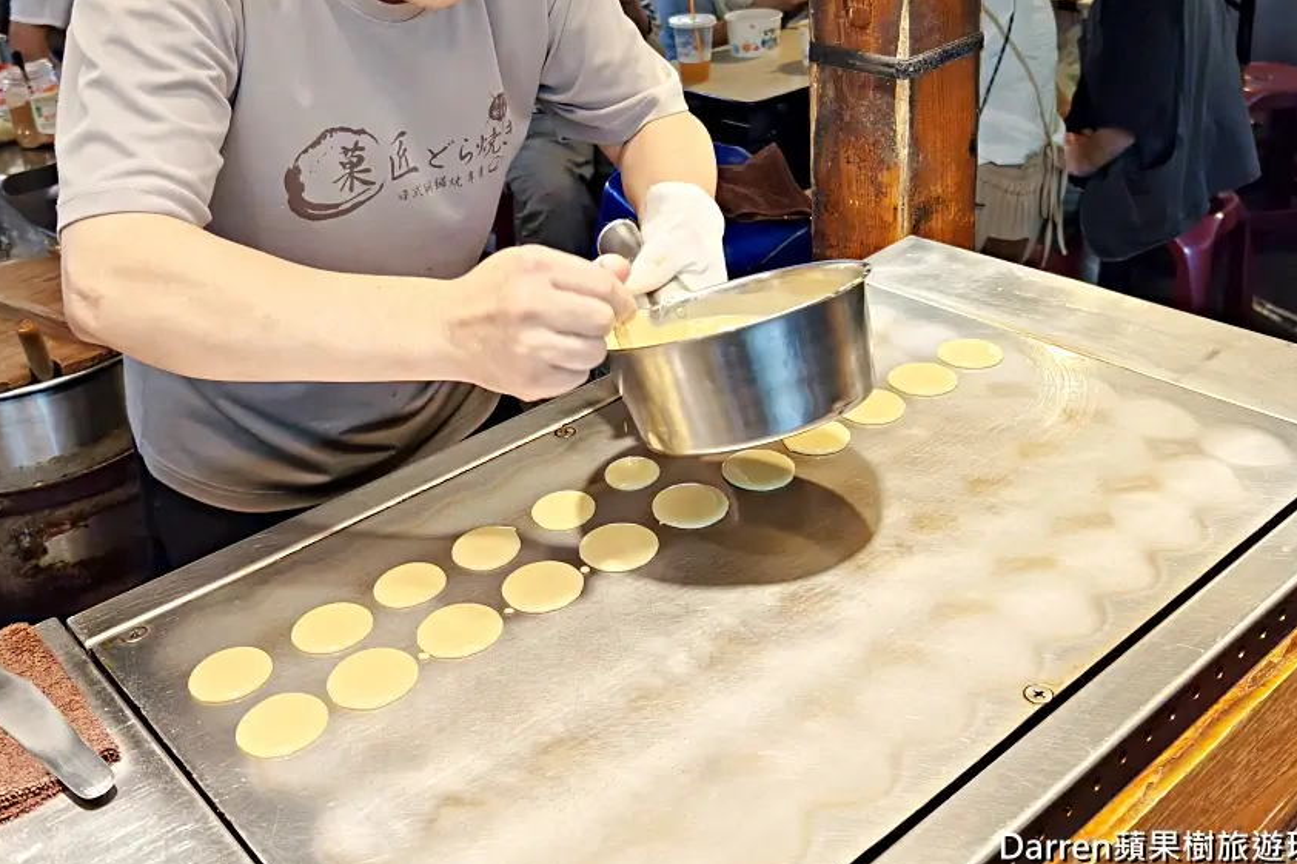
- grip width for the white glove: 0.11 m
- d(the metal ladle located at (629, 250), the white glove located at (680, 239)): 0.05 m
